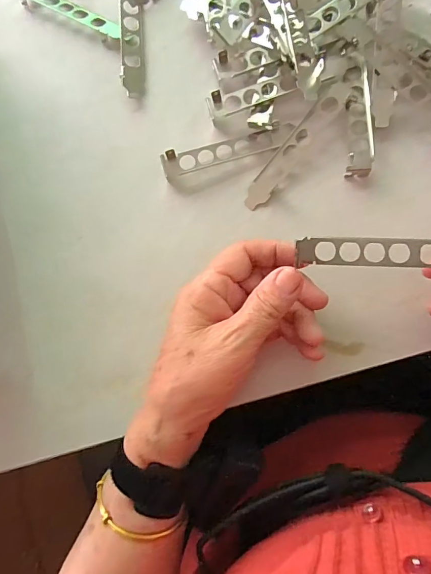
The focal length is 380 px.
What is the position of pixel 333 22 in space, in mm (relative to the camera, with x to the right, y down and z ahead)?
(94, -210, 289)

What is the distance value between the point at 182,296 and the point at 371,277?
14.6 centimetres

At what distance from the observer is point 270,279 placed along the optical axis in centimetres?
24.6

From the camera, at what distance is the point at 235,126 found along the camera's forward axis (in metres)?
0.308

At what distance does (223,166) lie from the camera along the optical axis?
0.307m

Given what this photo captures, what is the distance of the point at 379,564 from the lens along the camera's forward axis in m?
0.194

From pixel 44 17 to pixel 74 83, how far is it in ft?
0.239

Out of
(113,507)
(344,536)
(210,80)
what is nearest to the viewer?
(344,536)

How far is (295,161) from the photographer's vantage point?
0.300 meters

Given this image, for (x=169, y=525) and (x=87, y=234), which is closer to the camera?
(x=169, y=525)

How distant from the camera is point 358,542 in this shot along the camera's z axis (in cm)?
21.0

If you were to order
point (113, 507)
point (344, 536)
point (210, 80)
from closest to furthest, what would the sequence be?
1. point (344, 536)
2. point (113, 507)
3. point (210, 80)

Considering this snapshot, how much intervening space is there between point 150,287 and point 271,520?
0.196 m

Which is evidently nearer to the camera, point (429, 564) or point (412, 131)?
point (429, 564)

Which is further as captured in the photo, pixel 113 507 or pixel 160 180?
pixel 160 180

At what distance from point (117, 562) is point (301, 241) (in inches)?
9.36

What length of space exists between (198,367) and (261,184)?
0.514ft

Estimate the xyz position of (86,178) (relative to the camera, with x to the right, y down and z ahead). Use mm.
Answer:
(-110, -94, 326)

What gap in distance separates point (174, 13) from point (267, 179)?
0.173 meters

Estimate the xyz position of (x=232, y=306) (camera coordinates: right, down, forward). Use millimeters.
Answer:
(11, 13, 255)

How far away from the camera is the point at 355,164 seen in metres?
0.291

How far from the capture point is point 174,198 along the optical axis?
31.3 cm

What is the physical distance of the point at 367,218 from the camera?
294mm
